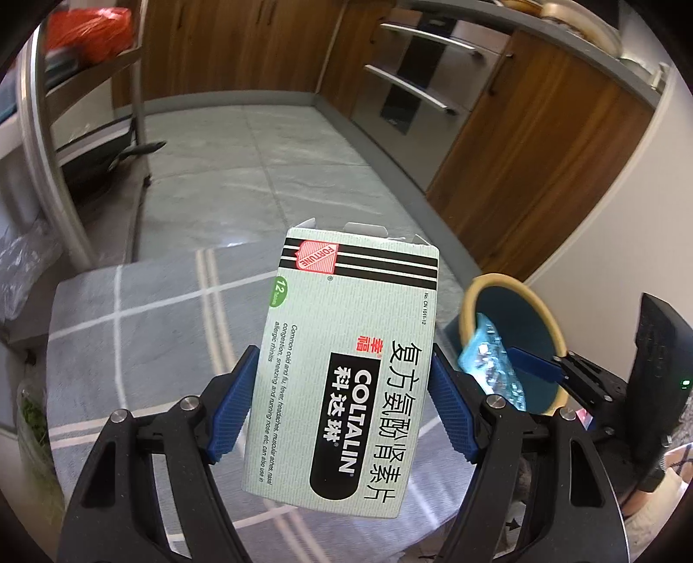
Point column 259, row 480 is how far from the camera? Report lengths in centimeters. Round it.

9

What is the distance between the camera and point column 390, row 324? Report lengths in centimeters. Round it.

10

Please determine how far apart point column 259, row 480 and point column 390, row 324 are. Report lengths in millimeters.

90

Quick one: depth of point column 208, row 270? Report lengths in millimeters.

295

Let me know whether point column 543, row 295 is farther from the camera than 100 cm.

Nope

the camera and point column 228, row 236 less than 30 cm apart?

Nope

